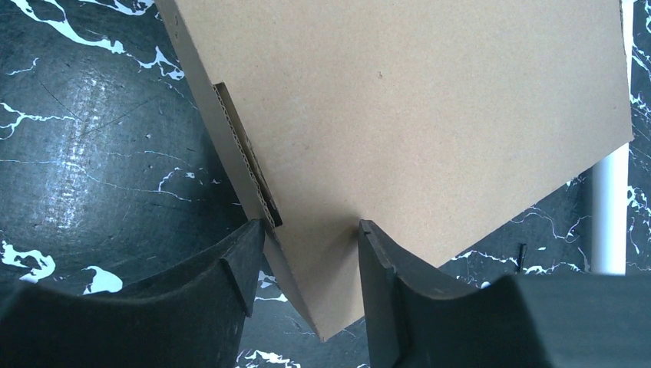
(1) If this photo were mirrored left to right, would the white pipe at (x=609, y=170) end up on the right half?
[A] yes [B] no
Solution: B
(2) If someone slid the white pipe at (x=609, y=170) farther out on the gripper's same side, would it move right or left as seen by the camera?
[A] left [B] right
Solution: B
